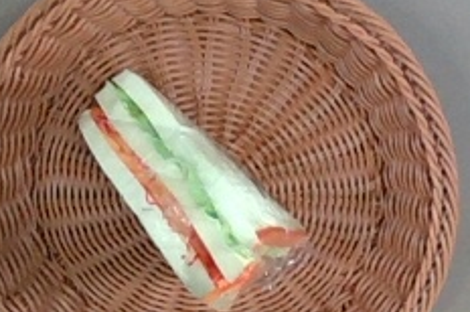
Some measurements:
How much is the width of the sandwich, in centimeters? About 5.4 centimetres.
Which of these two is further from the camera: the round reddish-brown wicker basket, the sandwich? The round reddish-brown wicker basket.
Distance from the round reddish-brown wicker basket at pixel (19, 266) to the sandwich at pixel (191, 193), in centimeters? About 15.2 centimetres.
